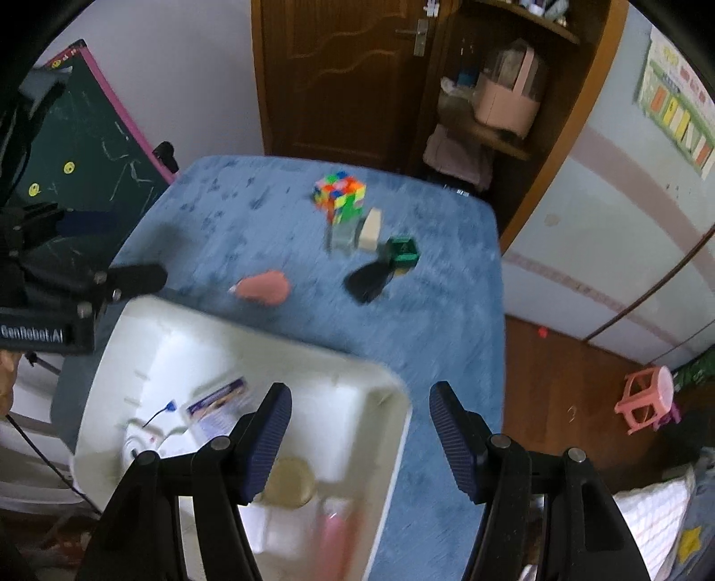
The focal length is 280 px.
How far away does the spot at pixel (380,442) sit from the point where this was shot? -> 25.8 centimeters, roughly.
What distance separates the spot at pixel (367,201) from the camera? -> Its depth is about 42.7 centimeters.
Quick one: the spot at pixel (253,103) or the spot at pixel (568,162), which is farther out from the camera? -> The more distant is the spot at pixel (253,103).
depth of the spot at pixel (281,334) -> Close to 31.1 centimeters.
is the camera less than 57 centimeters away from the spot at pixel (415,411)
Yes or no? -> yes
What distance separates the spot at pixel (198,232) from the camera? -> Roughly 37.7 centimeters from the viewpoint.
